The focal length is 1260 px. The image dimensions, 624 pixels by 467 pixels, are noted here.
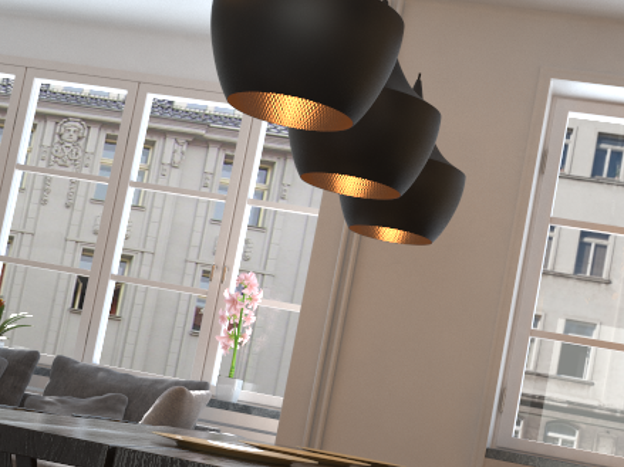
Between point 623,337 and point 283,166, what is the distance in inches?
747

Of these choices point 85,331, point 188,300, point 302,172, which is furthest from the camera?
point 188,300

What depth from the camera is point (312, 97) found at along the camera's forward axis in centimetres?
256

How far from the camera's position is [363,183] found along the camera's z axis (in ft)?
11.5

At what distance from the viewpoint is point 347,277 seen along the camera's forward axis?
18.6 feet

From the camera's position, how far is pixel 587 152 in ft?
188

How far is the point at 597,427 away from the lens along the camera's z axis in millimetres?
54239

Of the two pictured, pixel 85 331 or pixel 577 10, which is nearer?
pixel 577 10

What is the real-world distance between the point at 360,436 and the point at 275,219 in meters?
57.2

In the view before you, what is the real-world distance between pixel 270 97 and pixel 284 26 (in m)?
0.36

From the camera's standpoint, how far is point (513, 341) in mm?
5728

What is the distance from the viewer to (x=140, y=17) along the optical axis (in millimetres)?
7031

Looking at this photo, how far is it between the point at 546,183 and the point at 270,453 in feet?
11.0

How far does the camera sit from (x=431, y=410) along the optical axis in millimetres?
5505

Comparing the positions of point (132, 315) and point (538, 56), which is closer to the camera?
point (538, 56)

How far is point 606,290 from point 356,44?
179ft

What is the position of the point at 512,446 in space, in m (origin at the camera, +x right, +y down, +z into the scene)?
(0.91, 0.97, 5.63)

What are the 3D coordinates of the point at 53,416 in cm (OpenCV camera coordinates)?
(-61, 43, 297)

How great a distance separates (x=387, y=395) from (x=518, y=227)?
3.10 ft

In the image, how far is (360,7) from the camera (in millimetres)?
2541

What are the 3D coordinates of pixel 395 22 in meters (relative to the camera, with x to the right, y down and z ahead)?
(0.17, -0.43, 2.62)

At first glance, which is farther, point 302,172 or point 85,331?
point 85,331

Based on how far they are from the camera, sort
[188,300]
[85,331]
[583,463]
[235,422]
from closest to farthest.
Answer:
[583,463] → [235,422] → [85,331] → [188,300]
